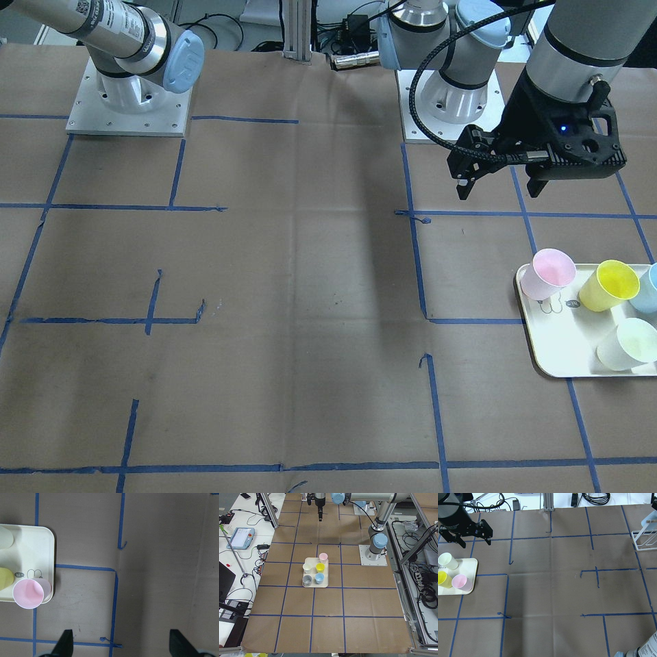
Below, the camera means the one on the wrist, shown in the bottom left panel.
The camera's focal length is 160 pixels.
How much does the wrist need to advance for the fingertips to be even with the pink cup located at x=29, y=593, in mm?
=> about 280 millimetres
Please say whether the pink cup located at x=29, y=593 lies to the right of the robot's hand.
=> nope
